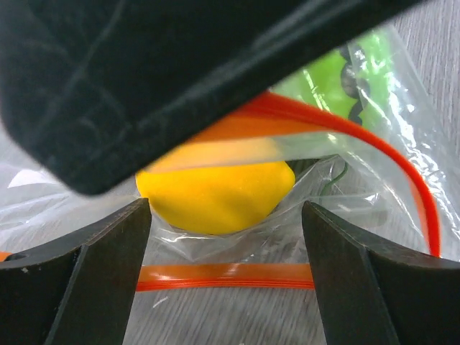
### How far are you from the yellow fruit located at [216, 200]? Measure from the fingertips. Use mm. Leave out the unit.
6

